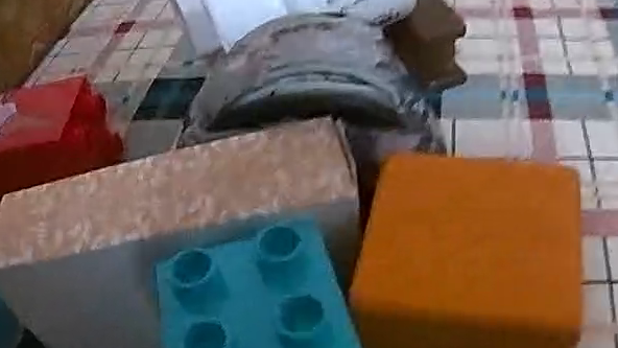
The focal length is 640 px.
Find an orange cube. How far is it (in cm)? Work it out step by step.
Pixel: (468, 274)
Opposite edges: (355, 273), (580, 299)
Size in pixels = √((580 − 355)² + (299 − 273)²) = 226 px
Actual size ≈ 3.9 cm
Distance = focal length × actual size / size in pixels = 640 × 3.9 / 226 = 11.0 cm
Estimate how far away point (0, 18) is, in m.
0.224
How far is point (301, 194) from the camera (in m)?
0.120
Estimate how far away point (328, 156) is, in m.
0.125
